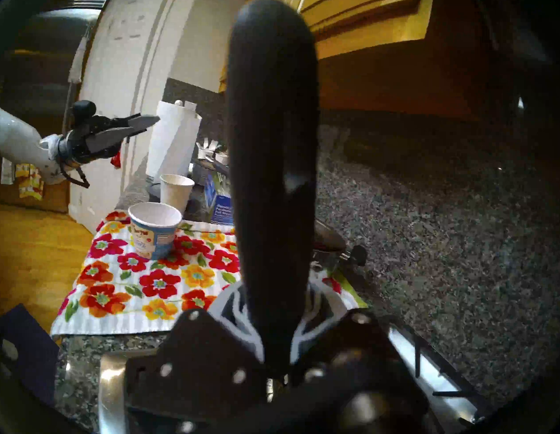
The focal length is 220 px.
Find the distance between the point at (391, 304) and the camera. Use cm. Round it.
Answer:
about 49 cm
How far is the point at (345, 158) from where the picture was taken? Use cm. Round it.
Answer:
about 69 cm
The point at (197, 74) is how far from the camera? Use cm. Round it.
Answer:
about 118 cm
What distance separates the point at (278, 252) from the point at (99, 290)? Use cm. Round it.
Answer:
about 35 cm
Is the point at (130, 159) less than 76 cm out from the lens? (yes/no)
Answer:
no
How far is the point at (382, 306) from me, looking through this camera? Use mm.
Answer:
about 497 mm
